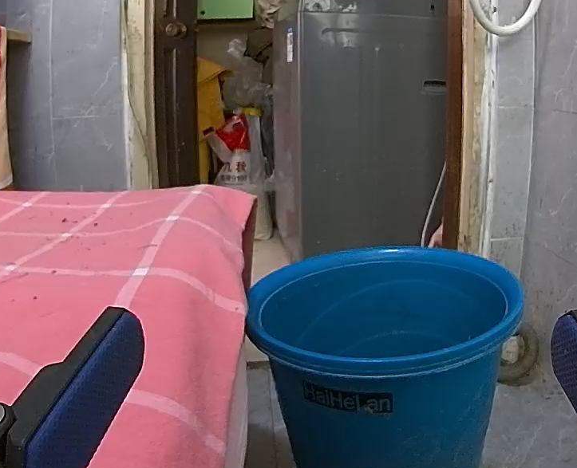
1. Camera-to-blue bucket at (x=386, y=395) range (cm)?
Somewhere near 36.1 centimeters.
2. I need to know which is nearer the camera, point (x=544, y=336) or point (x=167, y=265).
Point (x=167, y=265).
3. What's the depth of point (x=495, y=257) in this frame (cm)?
The depth is 105.5 centimeters.
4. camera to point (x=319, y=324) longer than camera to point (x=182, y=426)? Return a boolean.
True
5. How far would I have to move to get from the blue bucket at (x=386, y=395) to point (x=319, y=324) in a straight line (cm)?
Somewhere around 21.8 centimeters.
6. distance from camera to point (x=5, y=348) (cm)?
Close to 23.0 centimeters.
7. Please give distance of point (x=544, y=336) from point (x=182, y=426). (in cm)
Looks like 96.0 centimeters.
